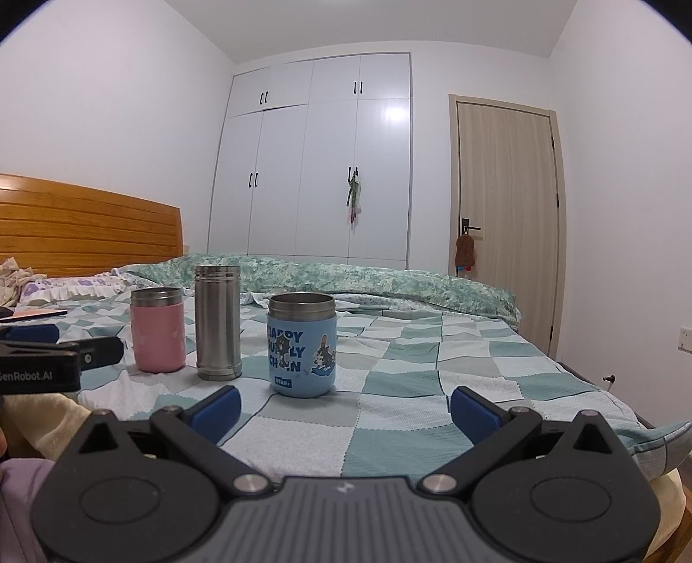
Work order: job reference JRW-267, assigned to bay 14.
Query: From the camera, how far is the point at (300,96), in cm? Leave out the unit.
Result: 228
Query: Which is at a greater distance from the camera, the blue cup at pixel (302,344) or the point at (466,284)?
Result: point at (466,284)
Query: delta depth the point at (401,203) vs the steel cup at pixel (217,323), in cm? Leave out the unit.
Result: 183
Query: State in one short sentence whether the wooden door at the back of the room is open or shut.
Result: The wooden door is shut.
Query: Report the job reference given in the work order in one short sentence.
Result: The job reference is JRW-267.
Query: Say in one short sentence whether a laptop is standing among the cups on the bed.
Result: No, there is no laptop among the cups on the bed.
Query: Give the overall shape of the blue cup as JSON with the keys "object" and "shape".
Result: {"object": "blue cup", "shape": "cylindrical"}
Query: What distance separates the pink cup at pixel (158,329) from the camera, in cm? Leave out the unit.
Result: 37
